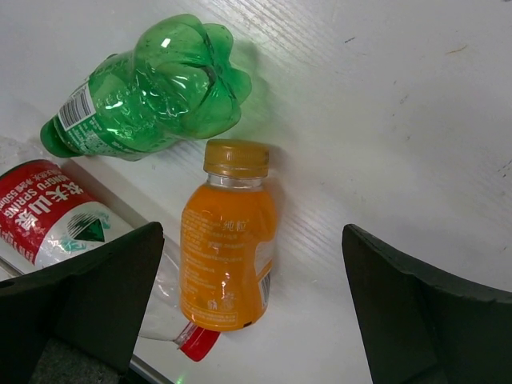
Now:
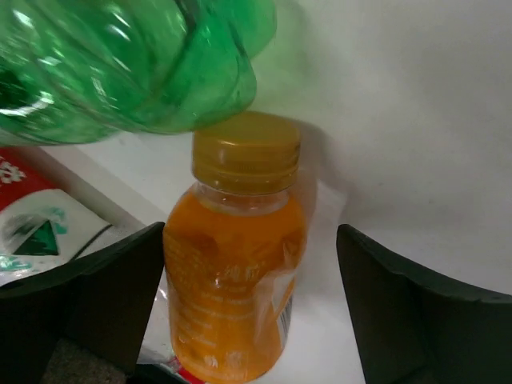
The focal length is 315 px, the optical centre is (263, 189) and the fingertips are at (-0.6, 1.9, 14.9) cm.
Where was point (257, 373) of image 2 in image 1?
[244, 319]
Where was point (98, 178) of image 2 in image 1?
[131, 195]
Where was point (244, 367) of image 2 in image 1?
[235, 309]
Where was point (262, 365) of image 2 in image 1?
[248, 312]
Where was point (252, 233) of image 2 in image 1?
[241, 201]
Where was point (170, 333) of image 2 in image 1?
[182, 292]
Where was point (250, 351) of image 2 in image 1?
[240, 293]
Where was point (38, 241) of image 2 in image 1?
[91, 231]
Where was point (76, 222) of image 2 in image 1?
[115, 223]
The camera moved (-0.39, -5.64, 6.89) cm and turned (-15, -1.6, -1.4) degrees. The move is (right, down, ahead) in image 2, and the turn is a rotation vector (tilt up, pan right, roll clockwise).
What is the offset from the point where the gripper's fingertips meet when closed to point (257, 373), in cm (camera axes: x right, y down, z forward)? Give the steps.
Same point in image 1: (244, 319)
Lens distortion: small
Without the rotation = (244, 319) rotated by (15, 1.6, 1.4) degrees = (252, 230)
Disparity in y = 230 - 373 = -143 px
Pixels from centre = 230 - 189 = 41 px
Depth = (focal length * move down - pixels from centre * move ahead) / disparity = (315 * (-5.64) - 41 * 6.89) / (-143) = (-1776.6 - 282.49) / (-143) = -2059.09 / (-143) = 14.4 cm
Right of the camera = (x - centre x) * depth / focal length = (257 - 263) * 14.4 / 315 = -0.3 cm
Down from the camera = (y - centre y) * depth / focal length = (373 - 189) * 14.4 / 315 = 8.4 cm
From the fingertips = (right, down, depth) - fingertips = (-0.3, 8.4, 14.4) - (-0.6, 1.9, 14.9) = (0.3, 6.5, -0.5) cm
If I closed now, would that point be between the fingertips? no
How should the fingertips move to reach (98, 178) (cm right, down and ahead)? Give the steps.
Same point in image 1: (131, 195)
Lens distortion: small
Without the rotation = (131, 195) rotated by (15, 1.6, 1.4) degrees = (138, 108)
Disparity in y = 108 - 178 = -70 px
Pixels from centre = 108 - 189 = -81 px
Depth = (focal length * move down - pixels from centre * move ahead) / disparity = (315 * (-5.64) - (-81) * 6.89) / (-70) = (-1776.6 - (-558.09)) / (-70) = -1218.51 / (-70) = 17.4 cm
Right of the camera = (x - centre x) * depth / focal length = (98 - 263) * 17.4 / 315 = -9.1 cm
Down from the camera = (y - centre y) * depth / focal length = (178 - 189) * 17.4 / 315 = -0.6 cm
From the fingertips = (right, down, depth) - fingertips = (-9.1, -0.6, 17.4) - (-0.6, 1.9, 14.9) = (-8.5, -2.5, 2.5) cm
If I closed now, would that point be between the fingertips? no
